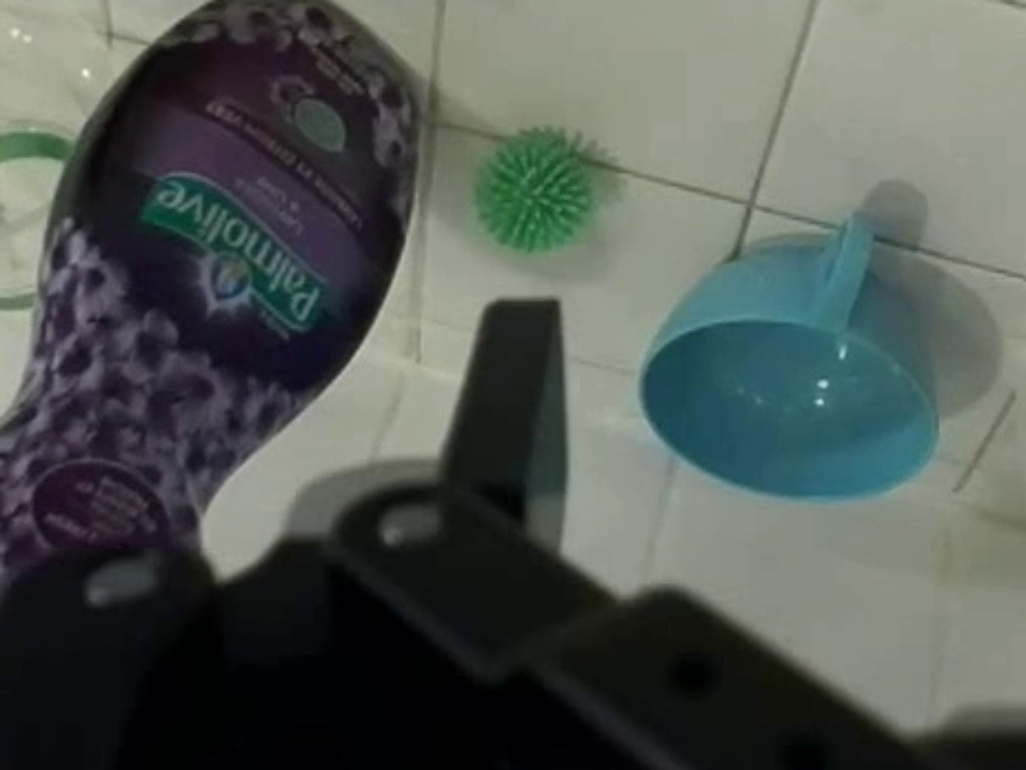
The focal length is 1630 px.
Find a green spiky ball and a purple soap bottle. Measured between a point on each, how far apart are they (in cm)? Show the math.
Green spiky ball: at (536, 191), depth ≈ 51.8 cm
Purple soap bottle: at (220, 229), depth ≈ 45.1 cm
Offset across the image ≈ 8.1 cm
Depth offset = 51.8 - 45.1 = 6.7 cm
Total distance = √(offset across the image² + depth offset²) = √(8.1² + 6.7²) = 10.5 cm
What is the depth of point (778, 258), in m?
0.537
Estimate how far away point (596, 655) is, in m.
0.093
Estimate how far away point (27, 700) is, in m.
0.096
